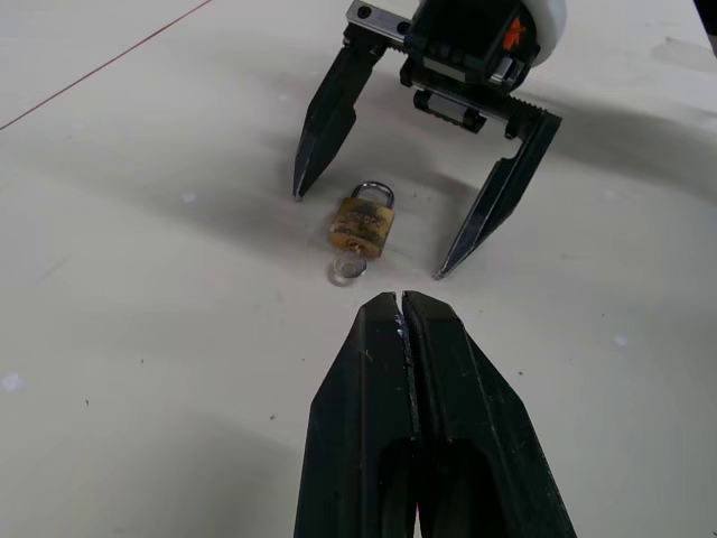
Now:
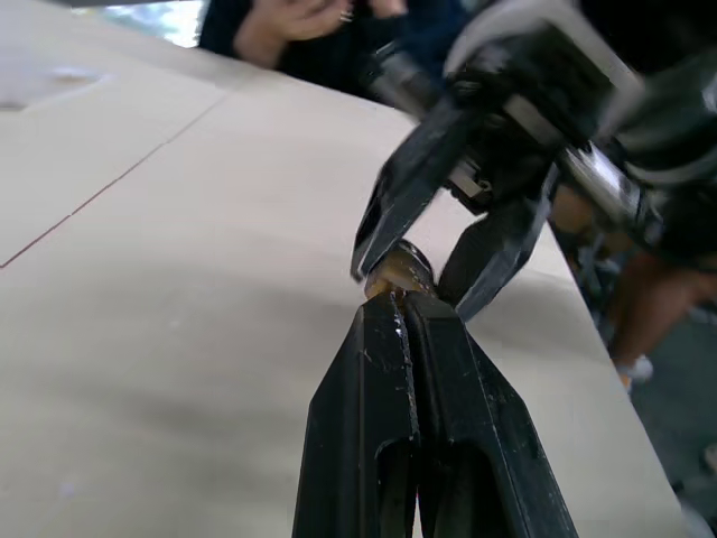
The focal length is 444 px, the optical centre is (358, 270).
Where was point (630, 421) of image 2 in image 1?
out of view
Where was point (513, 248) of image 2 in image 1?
moved
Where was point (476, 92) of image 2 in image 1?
moved
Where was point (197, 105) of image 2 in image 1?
out of view
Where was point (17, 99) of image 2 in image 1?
out of view
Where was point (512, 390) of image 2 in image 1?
on the gripper
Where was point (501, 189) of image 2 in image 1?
moved
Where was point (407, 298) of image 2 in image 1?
on the gripper
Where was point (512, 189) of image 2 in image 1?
moved
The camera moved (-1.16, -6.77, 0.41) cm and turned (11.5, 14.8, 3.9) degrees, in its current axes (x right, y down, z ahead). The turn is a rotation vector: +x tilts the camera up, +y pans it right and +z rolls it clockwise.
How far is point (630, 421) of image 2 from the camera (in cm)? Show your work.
Match in image 1: out of view, so can't triangulate
Estimated depth ~ 25.3 cm
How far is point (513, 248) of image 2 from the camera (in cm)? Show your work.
Match in image 1: it moved, so can't triangulate
Estimated depth ~ 12.9 cm
